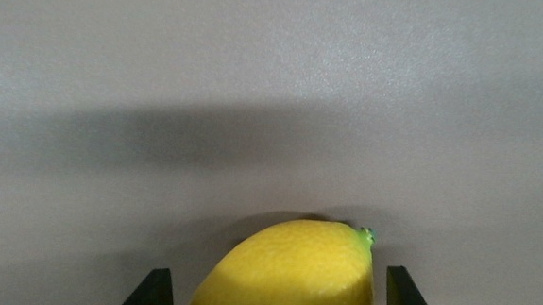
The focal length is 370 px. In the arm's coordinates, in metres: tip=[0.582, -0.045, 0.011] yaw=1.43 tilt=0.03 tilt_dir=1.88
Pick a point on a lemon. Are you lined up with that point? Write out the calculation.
Lemon: pixel (280, 295)
Going straight down, the gripper lands at: (280, 273)
Error right in the picture ≈ 0.002 m
Error up in the picture ≈ 0.009 m (as if seen from straight overhead; perspective puts the point's pixel below the landing spot)
Picture right, in the arm's axes = (cos(yaw), sin(yaw)) = (cos(1.43), sin(1.43)) = (0.140, 0.990)
Picture up, in the arm's axes = (-sin(yaw), cos(yaw)) = (-0.990, 0.140)
Move = error right * picture right + error up * picture up = 0.002 * (0.140, 0.990) + 0.009 * (-0.990, 0.140) = (-0.009, 0.003) m
Goal = tip + move = (0.582, -0.045) + (-0.009, 0.003) = (0.573, -0.042) m
Length of the move = sqrt((-0.009)^2 + 0.003^2) = 0.009 m
Lined up (within 0.02 m)? 0.009 < 0.02, so yes
